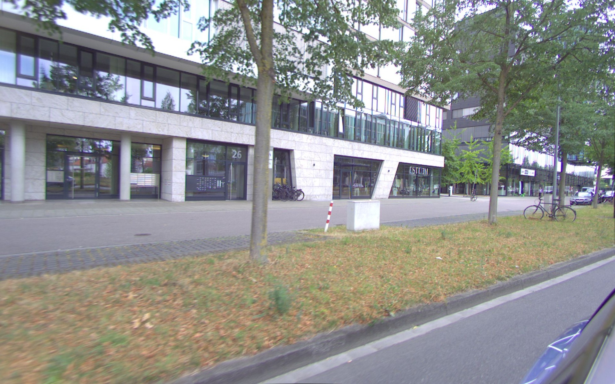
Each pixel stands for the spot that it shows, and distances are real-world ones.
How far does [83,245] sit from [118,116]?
1040 cm

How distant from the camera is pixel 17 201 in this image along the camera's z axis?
13597 millimetres

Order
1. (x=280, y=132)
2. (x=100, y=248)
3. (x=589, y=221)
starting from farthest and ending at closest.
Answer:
(x=280, y=132) → (x=589, y=221) → (x=100, y=248)

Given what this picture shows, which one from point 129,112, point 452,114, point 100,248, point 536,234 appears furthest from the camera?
point 452,114

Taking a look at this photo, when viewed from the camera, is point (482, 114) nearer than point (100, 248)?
No

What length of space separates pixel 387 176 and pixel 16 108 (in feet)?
82.0

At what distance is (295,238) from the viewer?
8.06m

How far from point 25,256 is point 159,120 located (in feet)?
38.8

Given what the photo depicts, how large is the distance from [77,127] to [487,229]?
17.9 metres

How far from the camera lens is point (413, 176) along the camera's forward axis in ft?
107

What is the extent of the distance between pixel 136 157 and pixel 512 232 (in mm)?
21375

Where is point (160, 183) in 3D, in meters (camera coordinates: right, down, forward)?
(-8.38, -0.26, 18.69)

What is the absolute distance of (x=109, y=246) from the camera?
6623mm

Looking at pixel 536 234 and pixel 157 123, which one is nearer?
pixel 536 234

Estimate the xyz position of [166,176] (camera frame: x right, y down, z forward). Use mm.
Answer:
(-7740, -664, 17981)

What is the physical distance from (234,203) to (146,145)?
21.9 feet

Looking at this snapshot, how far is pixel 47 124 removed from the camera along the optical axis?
1462 cm

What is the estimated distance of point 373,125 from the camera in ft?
101

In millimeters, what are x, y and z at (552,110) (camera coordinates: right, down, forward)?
(11577, -3497, 14761)

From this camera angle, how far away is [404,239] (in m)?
7.70

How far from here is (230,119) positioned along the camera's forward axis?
19.2 m

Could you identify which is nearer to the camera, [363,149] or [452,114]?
[363,149]

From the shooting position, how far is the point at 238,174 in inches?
827
